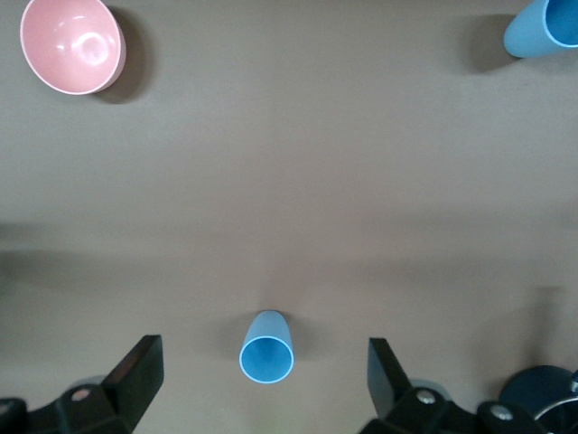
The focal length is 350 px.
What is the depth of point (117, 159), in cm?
55.4
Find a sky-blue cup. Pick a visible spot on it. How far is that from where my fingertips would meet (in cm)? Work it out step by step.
Where the fingertips would meet: pixel (268, 345), depth: about 16.4 cm
Sky-blue cup: pixel (265, 356), depth: about 56.2 cm
Ahead = object depth - fingertip depth = 56.2 - 16.4 = 39.8 cm
Right of the fingertips: about -3.0 cm
Down from the fingertips: about 16.3 cm
Total distance = sqrt(ahead^2 + right^2 + down^2) = sqrt(39.8^2 + (-3.0)^2 + 16.3^2) = 43.1 cm
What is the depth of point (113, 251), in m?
0.59
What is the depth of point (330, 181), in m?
0.55
